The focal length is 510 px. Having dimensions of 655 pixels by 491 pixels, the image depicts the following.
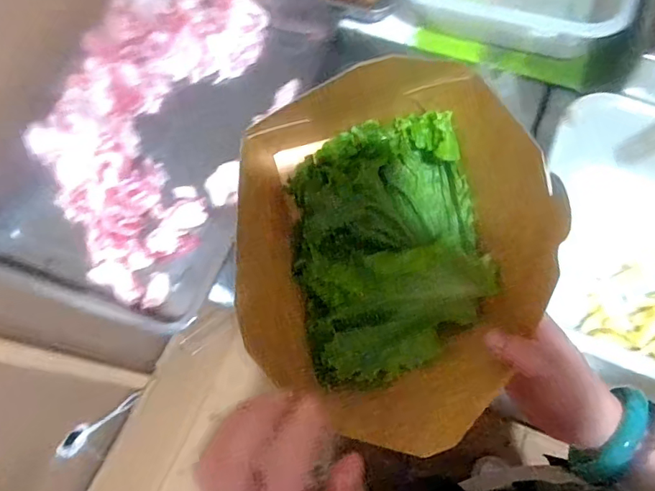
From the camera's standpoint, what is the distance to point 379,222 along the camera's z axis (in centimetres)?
35.7

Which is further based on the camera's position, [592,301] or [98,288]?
[98,288]

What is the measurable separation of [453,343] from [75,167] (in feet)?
1.79

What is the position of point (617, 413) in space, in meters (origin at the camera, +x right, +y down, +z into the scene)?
(0.187, 0.108, 0.307)

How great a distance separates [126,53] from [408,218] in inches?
21.33

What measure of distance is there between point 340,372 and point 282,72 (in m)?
0.54

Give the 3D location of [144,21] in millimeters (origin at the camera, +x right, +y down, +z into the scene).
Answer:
(-244, -305, 729)

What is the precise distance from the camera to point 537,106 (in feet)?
2.14

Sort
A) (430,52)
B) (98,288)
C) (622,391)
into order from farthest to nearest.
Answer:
(430,52)
(98,288)
(622,391)

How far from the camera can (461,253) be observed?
354mm

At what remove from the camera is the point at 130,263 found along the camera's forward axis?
64.4 centimetres

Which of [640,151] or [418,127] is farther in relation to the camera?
[640,151]

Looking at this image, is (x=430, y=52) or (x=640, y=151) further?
(x=430, y=52)

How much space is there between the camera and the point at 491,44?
26.30 inches

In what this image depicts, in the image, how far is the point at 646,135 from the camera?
0.56 m

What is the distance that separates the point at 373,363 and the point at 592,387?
0.469ft

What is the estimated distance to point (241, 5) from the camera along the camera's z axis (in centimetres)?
74.0

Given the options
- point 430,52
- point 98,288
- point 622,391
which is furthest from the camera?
point 430,52

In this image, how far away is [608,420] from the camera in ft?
1.00

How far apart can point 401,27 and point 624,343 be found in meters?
0.52

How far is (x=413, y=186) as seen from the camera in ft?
1.21

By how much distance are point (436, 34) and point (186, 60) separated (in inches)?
14.04

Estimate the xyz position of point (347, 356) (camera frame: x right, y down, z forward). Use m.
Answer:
(0.015, 0.073, 0.336)
